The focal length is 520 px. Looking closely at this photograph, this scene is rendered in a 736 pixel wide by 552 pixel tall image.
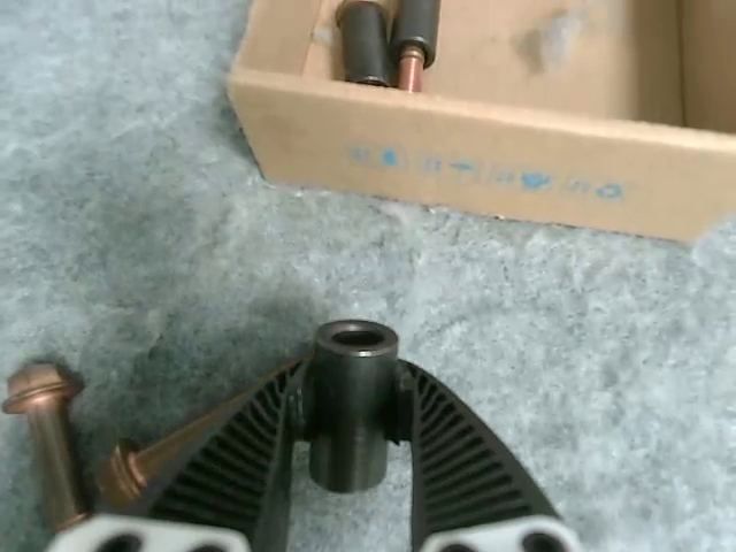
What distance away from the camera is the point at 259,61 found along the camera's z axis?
15.8 cm

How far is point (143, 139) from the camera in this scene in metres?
0.194

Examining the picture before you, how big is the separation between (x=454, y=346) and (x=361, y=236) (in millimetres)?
49

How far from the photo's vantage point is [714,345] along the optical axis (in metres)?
0.162

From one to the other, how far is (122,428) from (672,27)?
0.252 meters

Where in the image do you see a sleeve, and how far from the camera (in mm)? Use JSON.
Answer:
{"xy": [349, 443], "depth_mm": 116}

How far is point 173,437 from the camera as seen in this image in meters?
0.148

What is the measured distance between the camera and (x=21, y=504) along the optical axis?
0.148m

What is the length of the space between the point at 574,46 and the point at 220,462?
20.1 cm

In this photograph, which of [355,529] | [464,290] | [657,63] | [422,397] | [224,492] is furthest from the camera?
[657,63]

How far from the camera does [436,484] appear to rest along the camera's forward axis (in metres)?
0.087

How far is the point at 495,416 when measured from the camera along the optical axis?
157 mm

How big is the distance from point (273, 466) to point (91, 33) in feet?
0.682

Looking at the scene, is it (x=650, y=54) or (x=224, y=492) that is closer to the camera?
(x=224, y=492)

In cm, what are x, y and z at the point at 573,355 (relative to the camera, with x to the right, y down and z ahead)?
(6.0, 2.5, 16.2)

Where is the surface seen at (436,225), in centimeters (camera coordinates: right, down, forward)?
(1.9, -1.8, 17.9)

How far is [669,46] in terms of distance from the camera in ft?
0.680

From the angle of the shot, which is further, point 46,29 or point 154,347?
point 46,29
